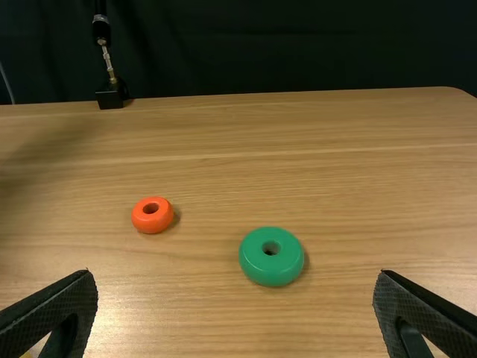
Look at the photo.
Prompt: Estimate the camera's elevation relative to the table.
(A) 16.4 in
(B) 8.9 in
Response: B

